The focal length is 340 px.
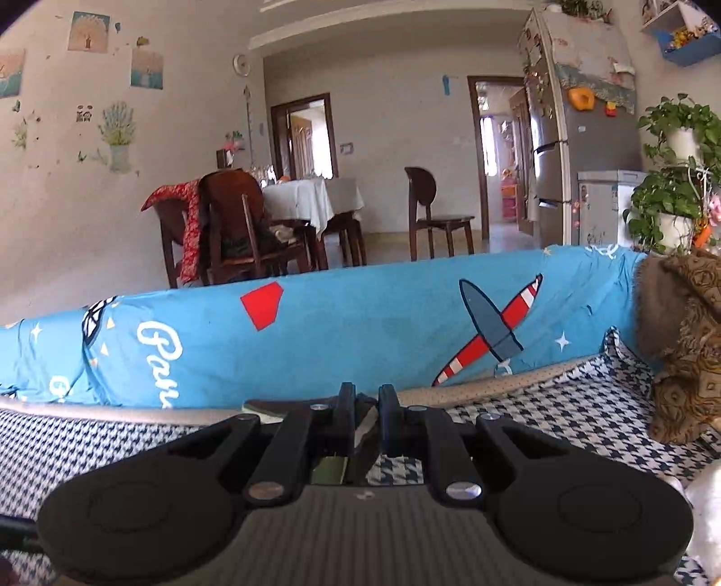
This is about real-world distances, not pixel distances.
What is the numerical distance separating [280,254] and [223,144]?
1.577 meters

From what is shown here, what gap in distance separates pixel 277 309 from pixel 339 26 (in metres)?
3.498

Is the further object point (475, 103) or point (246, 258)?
point (475, 103)

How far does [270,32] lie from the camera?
7.833 ft

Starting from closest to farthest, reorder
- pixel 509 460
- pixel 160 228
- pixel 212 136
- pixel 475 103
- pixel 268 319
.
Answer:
pixel 509 460, pixel 268 319, pixel 160 228, pixel 212 136, pixel 475 103

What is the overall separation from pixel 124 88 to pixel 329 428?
91.93 inches

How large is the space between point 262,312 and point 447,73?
411.7 centimetres

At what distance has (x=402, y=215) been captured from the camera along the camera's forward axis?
382.1cm

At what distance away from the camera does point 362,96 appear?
11.341 feet

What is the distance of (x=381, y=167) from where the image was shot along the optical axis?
374.1cm

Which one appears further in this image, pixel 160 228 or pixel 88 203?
pixel 160 228

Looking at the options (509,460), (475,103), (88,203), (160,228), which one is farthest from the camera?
(475,103)

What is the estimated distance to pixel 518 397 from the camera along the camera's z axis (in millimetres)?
400

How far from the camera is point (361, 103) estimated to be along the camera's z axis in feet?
11.466

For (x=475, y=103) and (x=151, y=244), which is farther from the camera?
(x=475, y=103)

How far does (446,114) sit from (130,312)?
13.099ft

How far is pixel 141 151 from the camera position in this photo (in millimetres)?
1546

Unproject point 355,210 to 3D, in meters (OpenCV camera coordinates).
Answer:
(-0.060, -0.767, 2.431)

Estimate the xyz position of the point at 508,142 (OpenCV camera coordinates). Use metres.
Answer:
(1.906, -2.237, 3.706)

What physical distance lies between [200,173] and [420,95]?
2718 millimetres

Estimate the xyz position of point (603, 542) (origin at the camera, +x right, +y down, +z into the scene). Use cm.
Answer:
(3.9, 3.8, 3.4)

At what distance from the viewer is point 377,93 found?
3.408m

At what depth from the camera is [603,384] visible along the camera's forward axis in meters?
0.388
